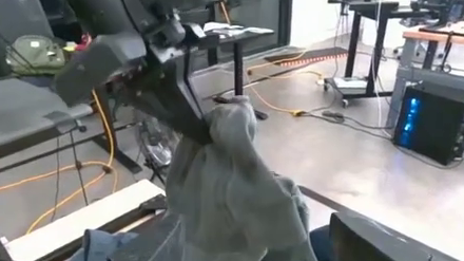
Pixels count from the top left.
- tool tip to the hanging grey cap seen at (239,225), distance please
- 17.8cm.
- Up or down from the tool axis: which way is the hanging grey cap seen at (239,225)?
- Down.
